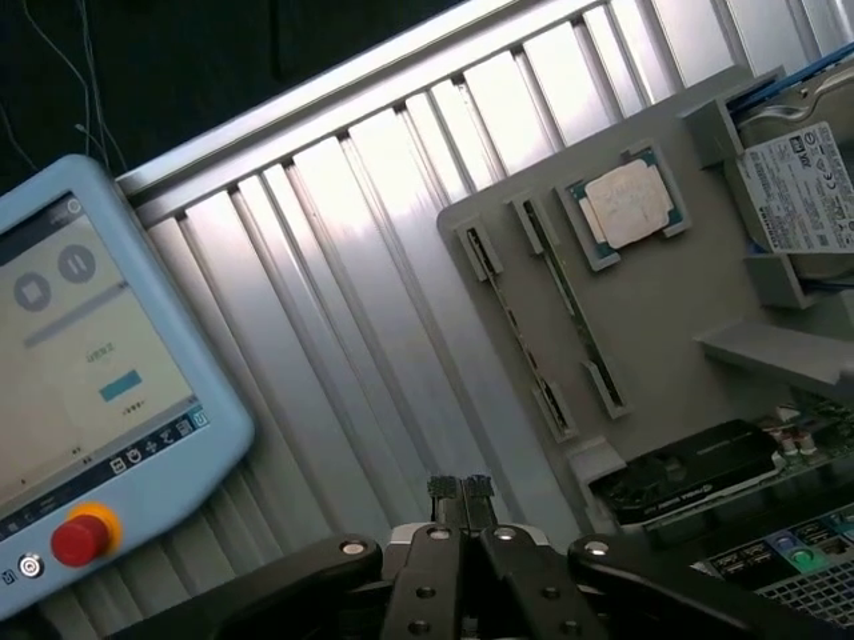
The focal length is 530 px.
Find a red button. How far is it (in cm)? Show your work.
Position in the image: (82, 539)
Opposite edges: (68, 522), (93, 559)
Size in the image = √((93 - 68)² + (559 - 522)²) = 45 px
Actual size ≈ 2.7 cm
Distance from the camera = focal length × actual size / size in the image = 530 × 2.7 / 45 = 31.8 cm
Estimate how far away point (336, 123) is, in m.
0.332
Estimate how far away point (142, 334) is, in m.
0.323
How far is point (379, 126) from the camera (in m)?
0.332
